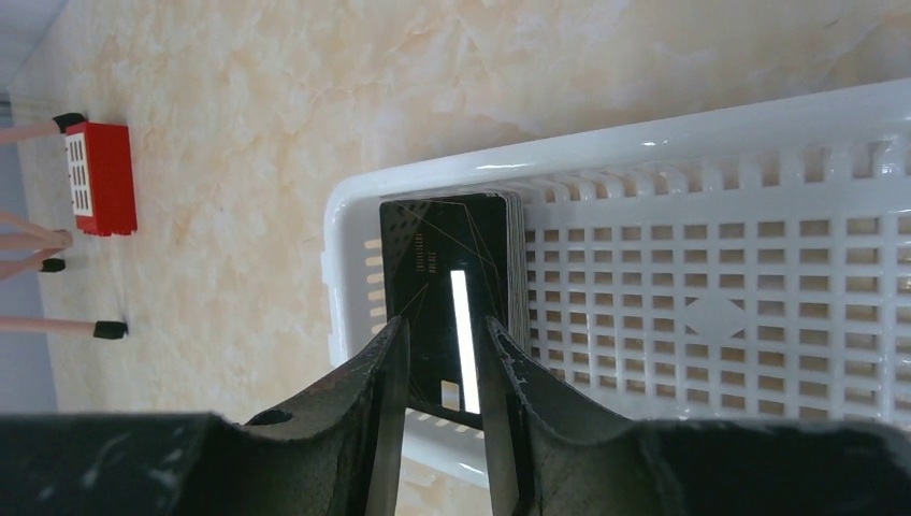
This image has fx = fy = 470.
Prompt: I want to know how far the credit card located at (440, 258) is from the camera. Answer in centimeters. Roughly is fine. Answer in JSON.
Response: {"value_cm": 17}

